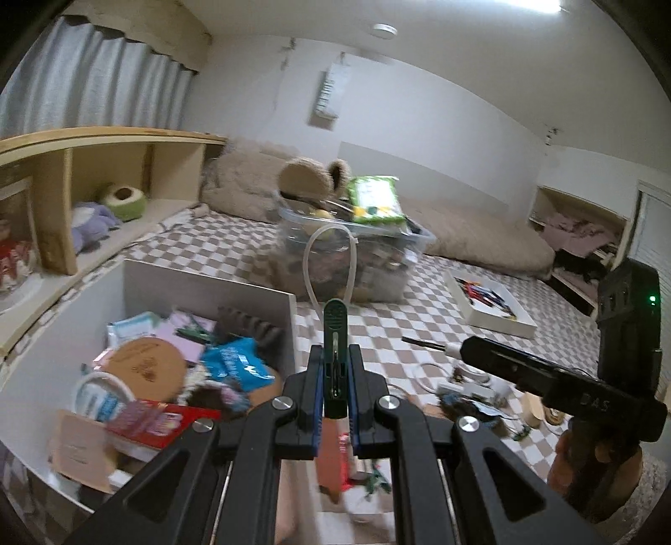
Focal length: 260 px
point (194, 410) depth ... 6 inches
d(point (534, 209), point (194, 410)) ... 81 inches
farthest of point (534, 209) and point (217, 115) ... point (534, 209)
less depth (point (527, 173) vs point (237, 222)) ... point (237, 222)
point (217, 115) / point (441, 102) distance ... 47 inches
